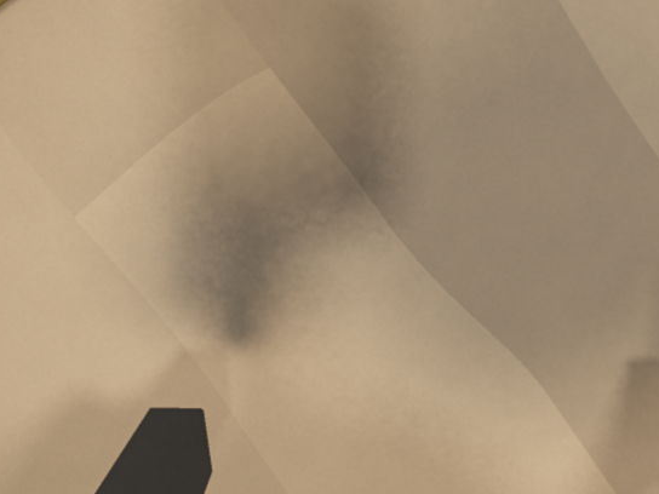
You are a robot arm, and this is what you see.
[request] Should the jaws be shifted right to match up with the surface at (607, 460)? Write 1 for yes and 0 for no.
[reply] 1
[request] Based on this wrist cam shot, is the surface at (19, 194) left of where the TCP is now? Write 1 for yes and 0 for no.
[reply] 1
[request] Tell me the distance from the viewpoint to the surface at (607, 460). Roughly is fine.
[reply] 129 millimeters
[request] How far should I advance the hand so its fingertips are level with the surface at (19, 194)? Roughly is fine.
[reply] 36 millimeters
